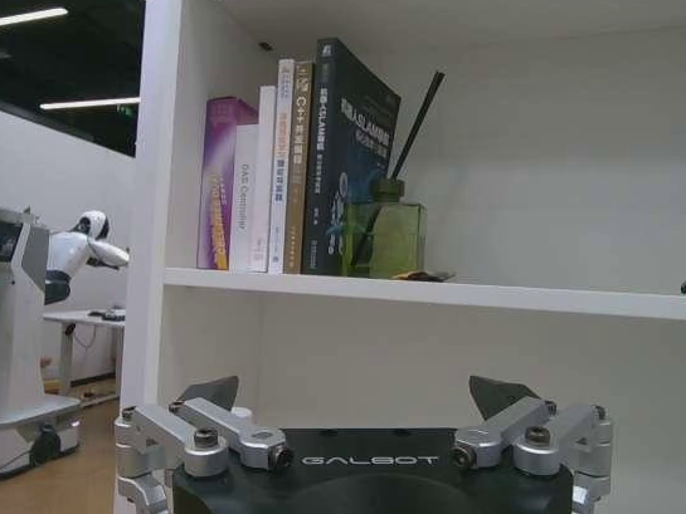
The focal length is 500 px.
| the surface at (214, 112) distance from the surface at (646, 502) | 0.684 m |
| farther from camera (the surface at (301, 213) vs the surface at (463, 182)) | the surface at (463, 182) |
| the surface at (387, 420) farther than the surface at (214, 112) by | 0.099 m |
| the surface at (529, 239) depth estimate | 0.633 m |
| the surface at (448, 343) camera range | 0.654 m |
